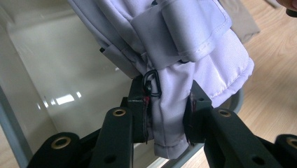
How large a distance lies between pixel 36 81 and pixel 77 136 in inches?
6.47

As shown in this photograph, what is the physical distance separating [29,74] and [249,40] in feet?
1.371

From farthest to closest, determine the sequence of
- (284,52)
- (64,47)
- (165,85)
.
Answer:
(284,52)
(64,47)
(165,85)

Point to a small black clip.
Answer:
(152, 84)

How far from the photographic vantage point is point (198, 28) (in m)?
0.071

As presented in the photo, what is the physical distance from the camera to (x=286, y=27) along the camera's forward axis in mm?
407

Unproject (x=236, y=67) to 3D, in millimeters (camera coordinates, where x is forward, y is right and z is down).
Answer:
(112, 65, -12)

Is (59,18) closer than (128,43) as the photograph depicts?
No

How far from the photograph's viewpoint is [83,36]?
227 millimetres

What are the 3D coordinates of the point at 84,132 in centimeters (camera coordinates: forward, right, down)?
(17.7, -7.4, 5.6)

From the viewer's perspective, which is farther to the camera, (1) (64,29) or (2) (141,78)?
(1) (64,29)

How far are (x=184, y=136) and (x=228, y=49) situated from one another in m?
0.073

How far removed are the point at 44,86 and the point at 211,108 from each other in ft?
0.628

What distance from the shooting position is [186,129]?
8.4 centimetres

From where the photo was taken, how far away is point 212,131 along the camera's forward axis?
2.69 inches

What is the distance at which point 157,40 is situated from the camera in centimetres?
7.8

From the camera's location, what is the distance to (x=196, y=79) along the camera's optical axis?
10.1 cm

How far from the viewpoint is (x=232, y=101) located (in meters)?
0.161
